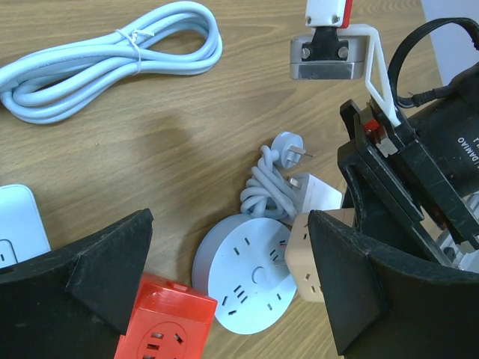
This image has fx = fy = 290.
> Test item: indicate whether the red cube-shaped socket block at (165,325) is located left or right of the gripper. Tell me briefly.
left
